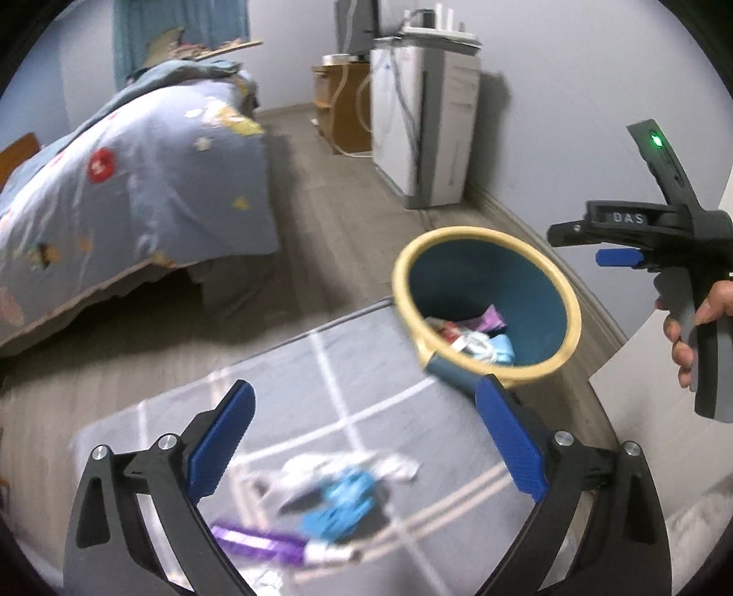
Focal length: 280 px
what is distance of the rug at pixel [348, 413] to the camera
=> roughly 0.264 meters
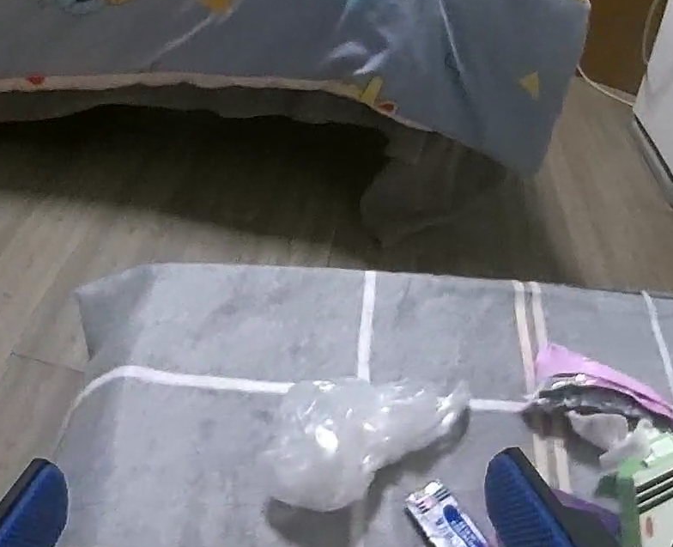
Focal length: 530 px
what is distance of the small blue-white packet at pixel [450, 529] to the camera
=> roughly 0.251 meters
